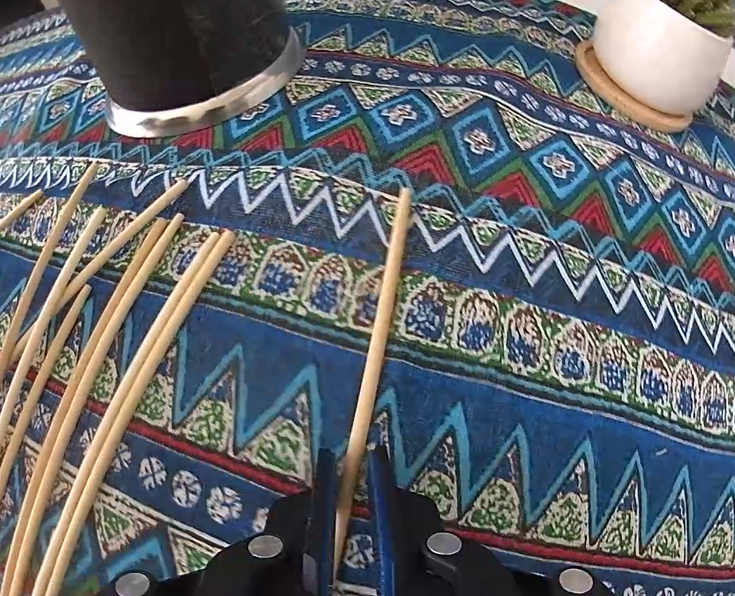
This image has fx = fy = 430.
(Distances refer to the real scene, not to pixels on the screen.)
Please determine how far apart the spot at pixel (422, 389) and the spot at pixel (241, 27) are. around 17.3 centimetres
Depth estimate for the spot at pixel (241, 27), please. around 16.3 centimetres
Where along the depth axis is the spot at pixel (474, 233), counting from the camera? around 16.0 centimetres
Please compare the spot at pixel (309, 559) and the spot at pixel (139, 510) and say which is nearer to the camera. the spot at pixel (309, 559)
Taking 7 centimetres as the threshold, is the spot at pixel (422, 389) beyond it from the camera? Return a boolean. true
Now find how far the spot at pixel (139, 510) is from the spot at pixel (665, 388). around 19.6 centimetres
